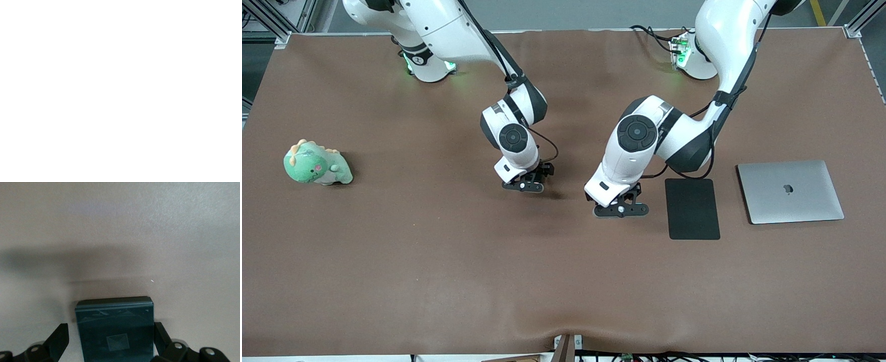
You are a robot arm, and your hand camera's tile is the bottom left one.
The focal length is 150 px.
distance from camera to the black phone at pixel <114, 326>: 0.13 metres
